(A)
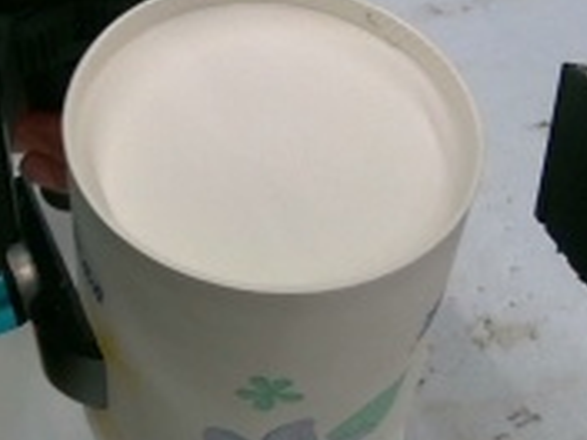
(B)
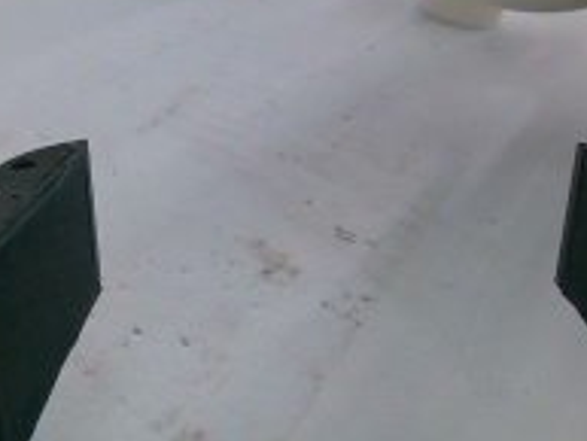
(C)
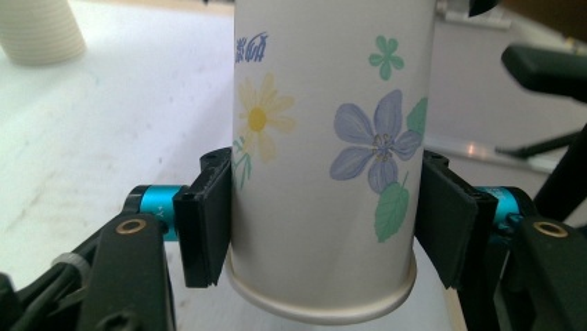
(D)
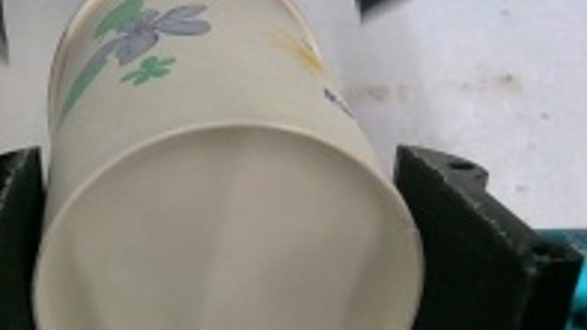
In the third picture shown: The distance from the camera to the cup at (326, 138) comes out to 71 mm.
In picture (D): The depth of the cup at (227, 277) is 83 mm.
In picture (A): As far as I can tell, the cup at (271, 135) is 97 mm from the camera.
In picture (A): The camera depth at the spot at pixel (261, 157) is 95 mm.
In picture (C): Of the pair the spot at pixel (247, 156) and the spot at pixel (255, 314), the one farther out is the spot at pixel (255, 314).
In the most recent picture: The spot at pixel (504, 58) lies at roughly 282 mm from the camera.
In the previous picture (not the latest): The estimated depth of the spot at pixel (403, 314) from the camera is 164 mm.
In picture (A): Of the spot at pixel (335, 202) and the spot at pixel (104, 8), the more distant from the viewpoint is the spot at pixel (104, 8).
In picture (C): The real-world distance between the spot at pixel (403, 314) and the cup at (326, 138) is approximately 138 mm.
